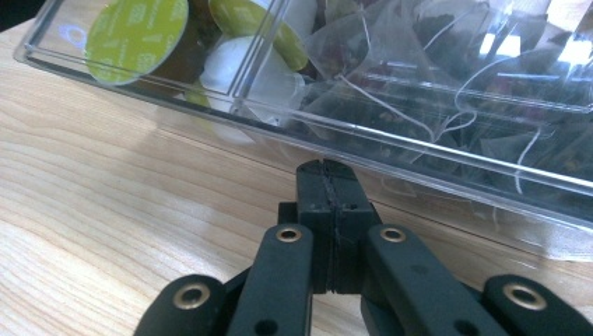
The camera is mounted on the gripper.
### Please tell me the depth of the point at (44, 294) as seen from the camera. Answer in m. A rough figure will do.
~0.15 m.

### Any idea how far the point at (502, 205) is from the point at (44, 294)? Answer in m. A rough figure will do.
~0.20 m.

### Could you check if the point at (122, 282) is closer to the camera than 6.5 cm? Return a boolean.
False

